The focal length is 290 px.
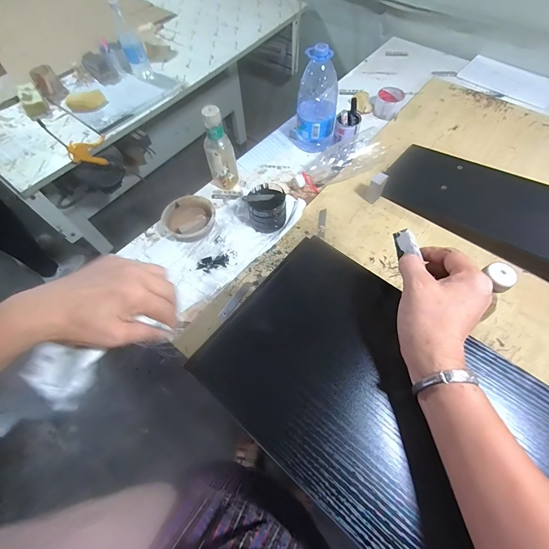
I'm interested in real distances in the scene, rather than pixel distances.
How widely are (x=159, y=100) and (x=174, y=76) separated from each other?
16.4cm

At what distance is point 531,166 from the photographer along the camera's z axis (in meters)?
0.81

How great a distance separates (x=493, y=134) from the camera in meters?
0.87

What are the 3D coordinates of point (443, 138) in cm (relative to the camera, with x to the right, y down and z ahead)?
(51.5, -41.4, 87.2)

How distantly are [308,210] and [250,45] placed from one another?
906 mm

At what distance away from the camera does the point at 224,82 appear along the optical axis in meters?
1.73

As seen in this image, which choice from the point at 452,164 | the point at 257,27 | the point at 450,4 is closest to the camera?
the point at 452,164

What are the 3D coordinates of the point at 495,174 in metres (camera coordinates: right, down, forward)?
(0.554, -0.251, 0.719)

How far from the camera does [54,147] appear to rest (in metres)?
0.92

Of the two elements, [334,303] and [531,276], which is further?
[531,276]

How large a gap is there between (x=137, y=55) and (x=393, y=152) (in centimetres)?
94.9

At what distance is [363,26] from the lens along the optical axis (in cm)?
124.5

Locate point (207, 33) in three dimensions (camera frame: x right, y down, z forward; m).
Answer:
(-0.293, -1.052, 1.251)

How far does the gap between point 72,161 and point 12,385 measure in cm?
136.9

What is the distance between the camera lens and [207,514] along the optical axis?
10.60 inches

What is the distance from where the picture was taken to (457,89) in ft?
3.23

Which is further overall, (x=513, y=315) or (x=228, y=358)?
(x=513, y=315)

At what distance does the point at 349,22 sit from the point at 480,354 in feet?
5.04

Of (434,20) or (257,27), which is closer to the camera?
(434,20)

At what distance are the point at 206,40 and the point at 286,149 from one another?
2.498 ft

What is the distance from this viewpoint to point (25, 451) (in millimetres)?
1404

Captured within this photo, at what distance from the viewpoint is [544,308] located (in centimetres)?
60.5

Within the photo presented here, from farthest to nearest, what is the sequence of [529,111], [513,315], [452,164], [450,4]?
[450,4] → [529,111] → [452,164] → [513,315]
